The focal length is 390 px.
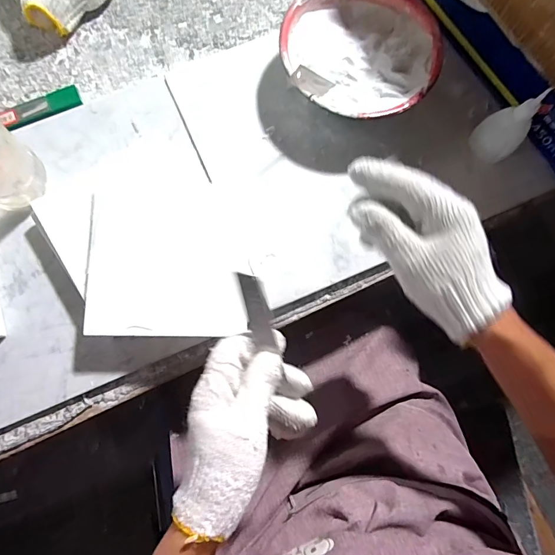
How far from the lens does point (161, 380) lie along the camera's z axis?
39.8 centimetres

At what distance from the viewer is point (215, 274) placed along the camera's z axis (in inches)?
15.78

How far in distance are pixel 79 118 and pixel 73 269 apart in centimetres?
18.7

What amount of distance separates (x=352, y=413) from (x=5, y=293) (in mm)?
400

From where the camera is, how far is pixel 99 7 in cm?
47.5

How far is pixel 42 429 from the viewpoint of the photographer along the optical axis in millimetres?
374

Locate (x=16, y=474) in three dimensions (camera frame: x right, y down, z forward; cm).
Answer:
(-78.9, 59.5, 109.3)

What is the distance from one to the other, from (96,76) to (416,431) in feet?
1.839

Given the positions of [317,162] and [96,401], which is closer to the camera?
[96,401]

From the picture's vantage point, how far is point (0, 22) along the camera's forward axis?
0.467 metres

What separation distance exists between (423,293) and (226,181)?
0.822ft

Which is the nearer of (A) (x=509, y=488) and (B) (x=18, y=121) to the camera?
(B) (x=18, y=121)

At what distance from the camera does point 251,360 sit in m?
0.291

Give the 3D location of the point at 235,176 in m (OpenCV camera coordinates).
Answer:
(-0.048, -0.112, 0.436)

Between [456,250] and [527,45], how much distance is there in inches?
10.70

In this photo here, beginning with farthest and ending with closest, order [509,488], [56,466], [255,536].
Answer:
[56,466] → [509,488] → [255,536]

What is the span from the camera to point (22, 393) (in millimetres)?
370

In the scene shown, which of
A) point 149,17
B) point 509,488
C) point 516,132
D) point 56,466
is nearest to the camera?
point 516,132

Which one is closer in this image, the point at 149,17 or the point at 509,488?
the point at 149,17

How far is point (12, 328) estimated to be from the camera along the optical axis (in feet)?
1.252

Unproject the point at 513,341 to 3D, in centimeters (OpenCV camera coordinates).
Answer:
(16.5, 4.6, 27.7)

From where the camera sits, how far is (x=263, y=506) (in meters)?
0.381

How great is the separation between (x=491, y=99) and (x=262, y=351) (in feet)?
1.338
